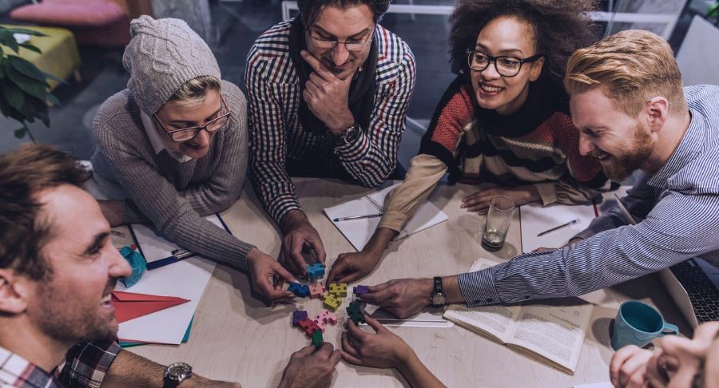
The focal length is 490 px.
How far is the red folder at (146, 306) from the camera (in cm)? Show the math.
Endpoints: (115, 318), (190, 300)
Real size: about 23.1 cm
Size in pixels = sqrt((190 - 115)^2 + (318 - 300)^2) = 77 px
Depth = focal length * real size / size in pixels = 490 * 23.1 / 77 = 147.0 cm
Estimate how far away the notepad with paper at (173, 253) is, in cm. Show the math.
Endpoints: (135, 243), (230, 232)
Real size: about 32.6 cm
Size in pixels = sqrt((230 - 135)^2 + (243 - 232)^2) = 96 px
Depth = focal length * real size / size in pixels = 490 * 32.6 / 96 = 166.4 cm
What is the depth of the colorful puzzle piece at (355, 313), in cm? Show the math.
Endpoints: (355, 299), (355, 324)
Real size: about 7.5 cm
Size in pixels = 324 - 299 = 25 px
Depth = focal length * real size / size in pixels = 490 * 7.5 / 25 = 147.0 cm
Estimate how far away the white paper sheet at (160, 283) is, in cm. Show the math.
Endpoints: (192, 256), (154, 343)
Real size: about 29.4 cm
Size in pixels = sqrt((192 - 154)^2 + (343 - 256)^2) = 95 px
Depth = focal length * real size / size in pixels = 490 * 29.4 / 95 = 151.6 cm
